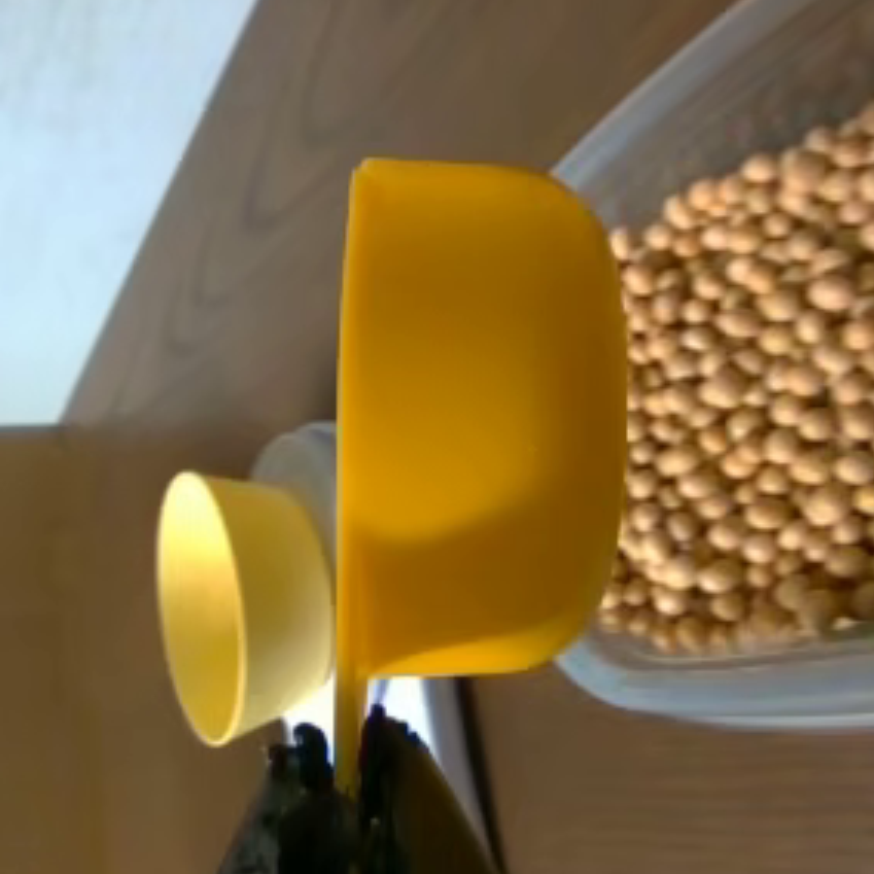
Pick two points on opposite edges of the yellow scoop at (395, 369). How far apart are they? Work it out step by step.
Actual span: about 5.4 cm
Edge pixels: (385, 674), (402, 162)
Span in the image = sqrt((402 - 385)^2 + (674 - 162)^2) = 512 px
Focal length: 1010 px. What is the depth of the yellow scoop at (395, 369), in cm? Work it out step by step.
Distance = focal length * actual span / span in the image = 1010 * 5.4 / 512 = 10.7 cm
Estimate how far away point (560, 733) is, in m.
0.348
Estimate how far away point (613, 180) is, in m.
0.210
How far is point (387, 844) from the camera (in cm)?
7.7
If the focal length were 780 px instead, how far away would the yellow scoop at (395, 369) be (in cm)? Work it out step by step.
Distance = focal length * actual span / span in the image = 780 * 5.4 / 512 = 8.2 cm
